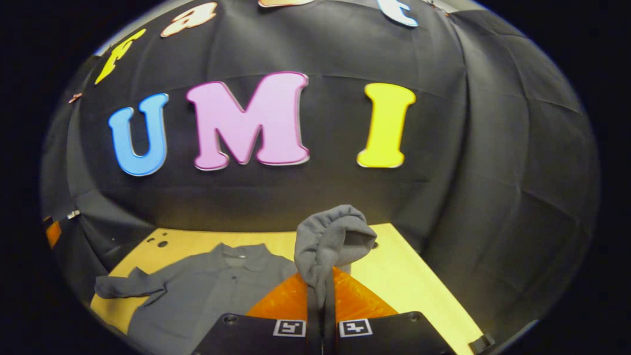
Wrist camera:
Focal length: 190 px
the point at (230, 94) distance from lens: 44 centimeters
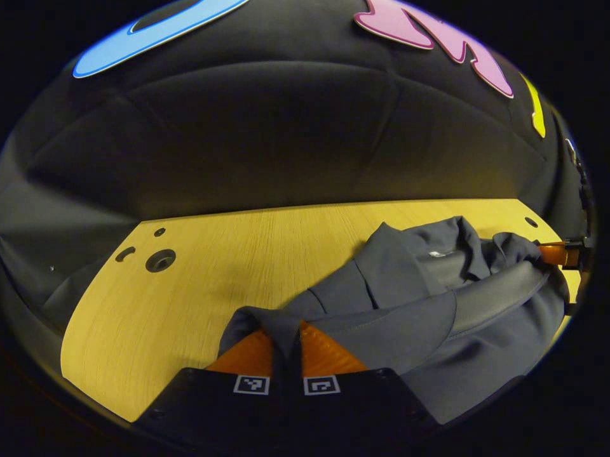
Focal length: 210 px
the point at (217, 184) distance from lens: 28 centimeters
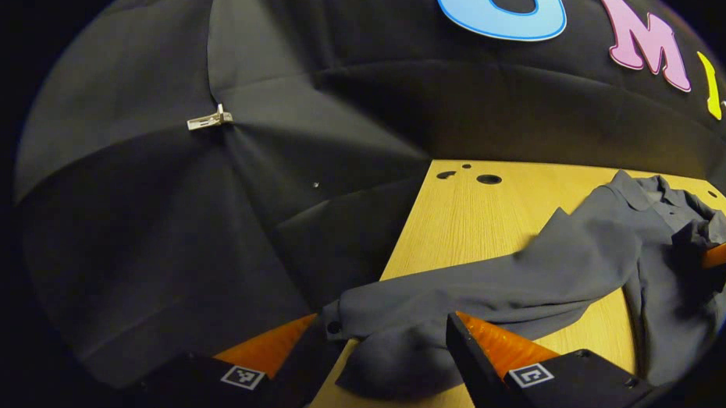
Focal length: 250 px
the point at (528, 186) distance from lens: 42 centimeters
